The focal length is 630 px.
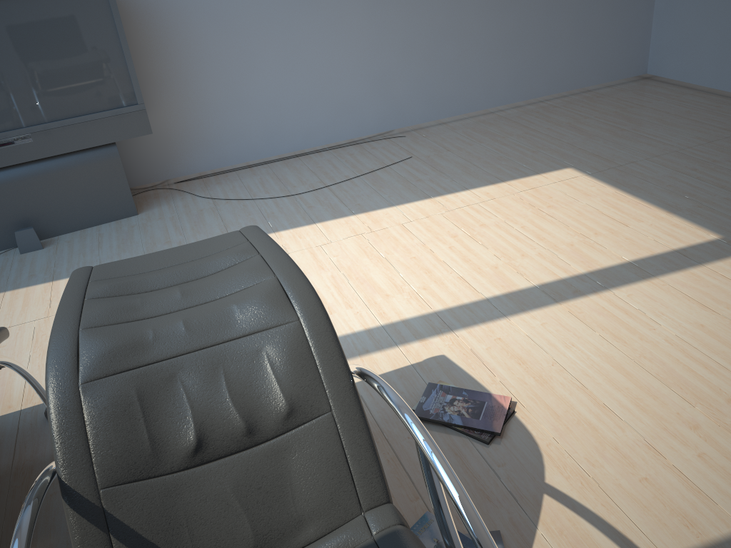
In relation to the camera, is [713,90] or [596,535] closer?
[596,535]

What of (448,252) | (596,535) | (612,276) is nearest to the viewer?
(596,535)

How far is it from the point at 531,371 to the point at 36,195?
3.19m

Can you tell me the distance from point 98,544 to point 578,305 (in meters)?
2.10

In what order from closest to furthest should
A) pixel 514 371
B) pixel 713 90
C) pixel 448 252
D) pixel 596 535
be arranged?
1. pixel 596 535
2. pixel 514 371
3. pixel 448 252
4. pixel 713 90

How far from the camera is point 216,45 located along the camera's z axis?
4409mm

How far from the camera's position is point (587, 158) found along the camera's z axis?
4262 mm

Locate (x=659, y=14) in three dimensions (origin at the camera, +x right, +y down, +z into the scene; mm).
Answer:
(2566, -2267, 5530)

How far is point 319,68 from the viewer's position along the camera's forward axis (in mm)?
4732

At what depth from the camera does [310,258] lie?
3.42 metres

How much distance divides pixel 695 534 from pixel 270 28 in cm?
401

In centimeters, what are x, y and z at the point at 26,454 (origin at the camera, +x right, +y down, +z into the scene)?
(-124, 66, 231)

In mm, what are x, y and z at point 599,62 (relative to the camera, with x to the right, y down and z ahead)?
(2067, -1872, 5598)

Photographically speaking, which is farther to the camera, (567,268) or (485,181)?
(485,181)

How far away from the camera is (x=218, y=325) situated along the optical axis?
1.68 m

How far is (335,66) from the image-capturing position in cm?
477

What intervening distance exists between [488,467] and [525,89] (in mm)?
4186

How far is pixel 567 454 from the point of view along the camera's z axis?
2.04 m

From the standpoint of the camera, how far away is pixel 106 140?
401 cm

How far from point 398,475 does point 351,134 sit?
11.5ft

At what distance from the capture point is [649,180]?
385 centimetres

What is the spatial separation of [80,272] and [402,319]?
4.47 feet

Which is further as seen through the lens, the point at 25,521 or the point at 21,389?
the point at 21,389
